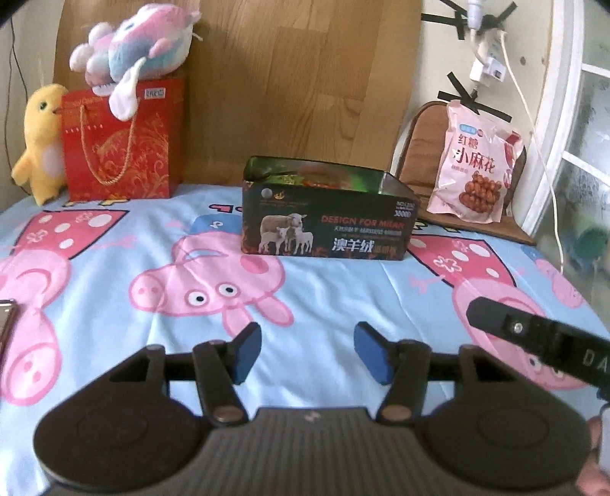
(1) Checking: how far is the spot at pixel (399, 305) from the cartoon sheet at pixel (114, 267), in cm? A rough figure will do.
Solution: 30 centimeters.
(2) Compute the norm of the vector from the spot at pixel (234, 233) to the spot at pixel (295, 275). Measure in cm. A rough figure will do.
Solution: 10 centimeters.
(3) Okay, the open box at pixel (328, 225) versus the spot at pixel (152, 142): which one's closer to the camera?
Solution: The open box at pixel (328, 225).
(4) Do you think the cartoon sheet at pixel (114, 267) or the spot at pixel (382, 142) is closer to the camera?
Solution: The cartoon sheet at pixel (114, 267).
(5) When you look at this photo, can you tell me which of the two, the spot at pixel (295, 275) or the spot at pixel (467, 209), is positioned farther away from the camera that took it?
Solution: The spot at pixel (467, 209).
